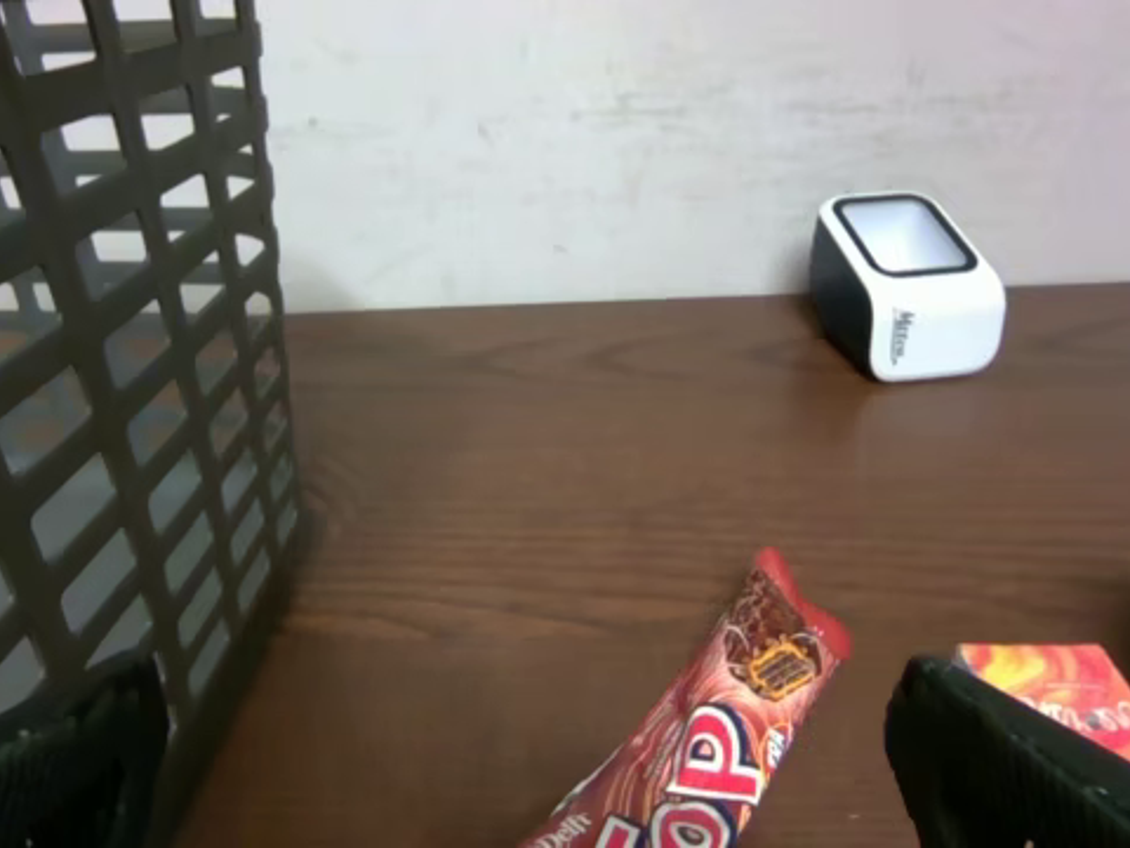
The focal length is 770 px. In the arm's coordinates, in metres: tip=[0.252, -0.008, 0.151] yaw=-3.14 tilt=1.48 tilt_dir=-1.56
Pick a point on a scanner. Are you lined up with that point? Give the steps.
Scanner: pixel (907, 283)
Where the gripper would land, going straight down: below the image
Gap right in the image ≈ 0.227 m
Gap up in the image ≈ 0.372 m
Image right, in the arm's axes = (cos(yaw), sin(yaw)) = (cos(-3.14), sin(-3.14)) = (-1.000, -0.002)
Image up, in the arm's axes = (-sin(yaw), cos(yaw)) = (0.002, -1.000)
Move = gap right · image right + gap up · image up = 0.227 · (-1.000, -0.002) + 0.372 · (0.002, -1.000) = (-0.226, -0.372) m
New position = tip + move = (0.252, -0.008) + (-0.226, -0.372) = (0.026, -0.380) m
Distance to move = √((-0.226)² + (-0.372)²) = 0.435 m
Lined up (within 0.02 m)? 0.435 ≥ 0.02, so no
